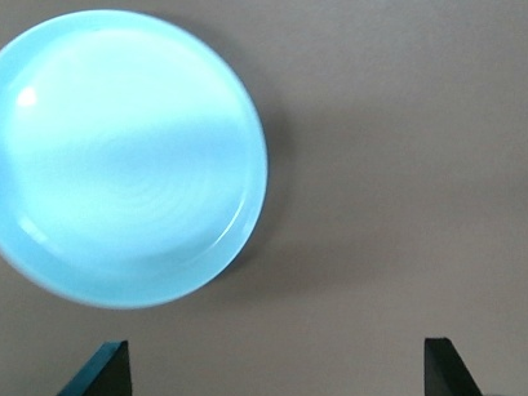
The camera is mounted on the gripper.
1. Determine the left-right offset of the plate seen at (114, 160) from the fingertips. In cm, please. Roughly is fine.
It comes to 11cm to the left.
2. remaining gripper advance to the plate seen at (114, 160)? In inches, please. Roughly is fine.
6in.
